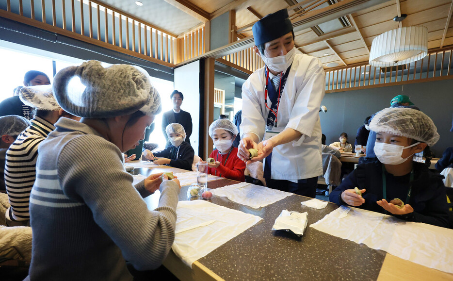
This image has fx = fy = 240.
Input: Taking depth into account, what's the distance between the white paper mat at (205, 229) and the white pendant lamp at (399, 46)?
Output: 2.609 metres.
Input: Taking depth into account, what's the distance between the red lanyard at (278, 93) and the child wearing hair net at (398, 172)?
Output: 0.629 metres.
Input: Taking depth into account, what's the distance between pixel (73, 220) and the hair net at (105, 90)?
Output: 0.320 metres.
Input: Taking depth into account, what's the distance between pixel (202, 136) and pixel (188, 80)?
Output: 0.834 metres.
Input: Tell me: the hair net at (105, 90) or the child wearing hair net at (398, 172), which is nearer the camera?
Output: The hair net.
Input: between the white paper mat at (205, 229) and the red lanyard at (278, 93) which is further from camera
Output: The red lanyard.
